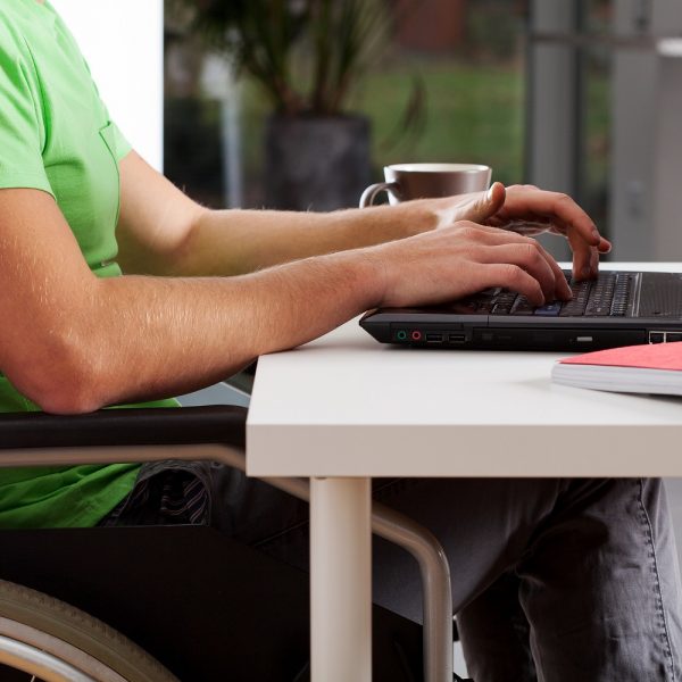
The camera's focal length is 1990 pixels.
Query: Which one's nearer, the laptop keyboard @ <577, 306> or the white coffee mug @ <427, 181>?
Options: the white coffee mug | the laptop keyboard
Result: the laptop keyboard
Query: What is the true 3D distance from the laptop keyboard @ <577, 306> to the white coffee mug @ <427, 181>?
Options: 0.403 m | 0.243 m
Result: 0.403 m
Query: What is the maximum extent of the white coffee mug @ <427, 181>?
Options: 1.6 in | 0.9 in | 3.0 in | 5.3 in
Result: 5.3 in
